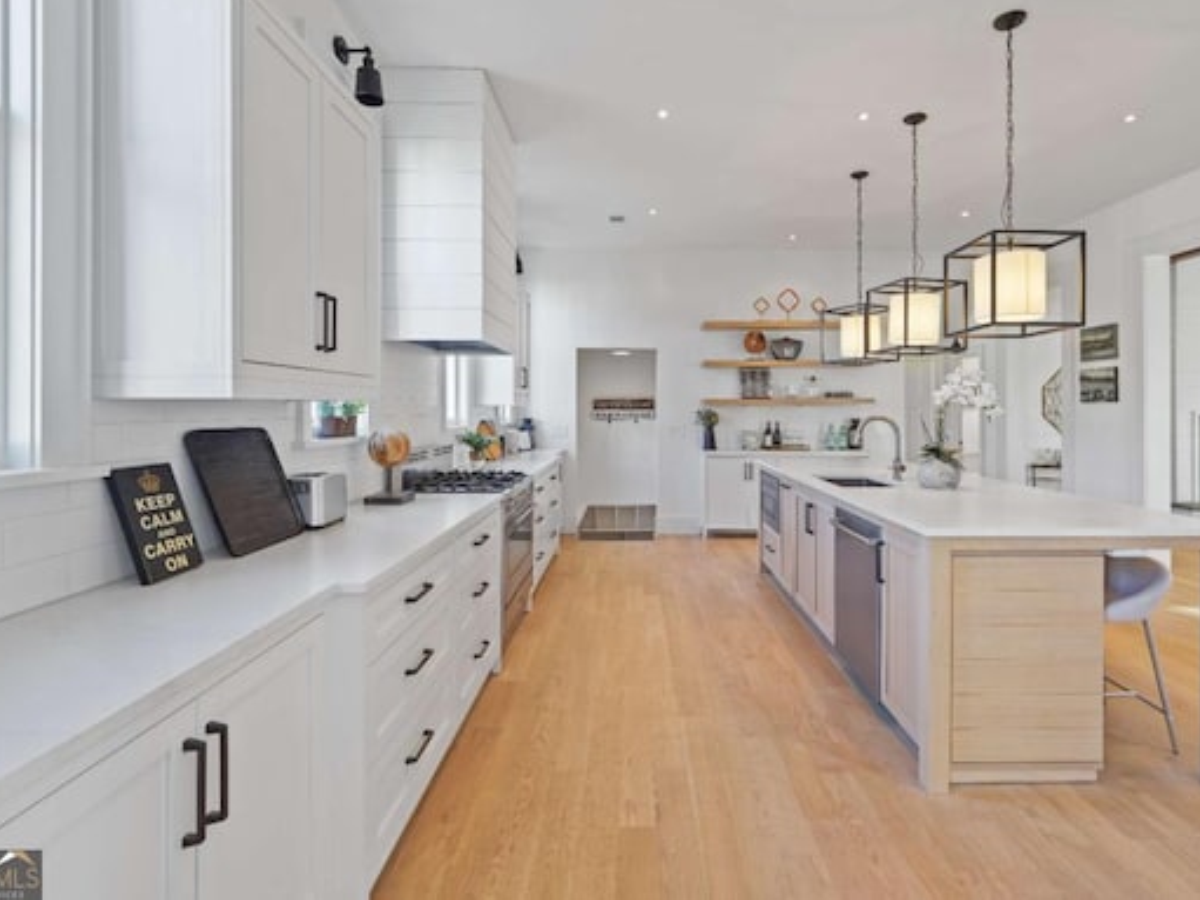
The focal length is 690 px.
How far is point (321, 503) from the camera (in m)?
2.371
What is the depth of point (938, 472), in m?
3.523
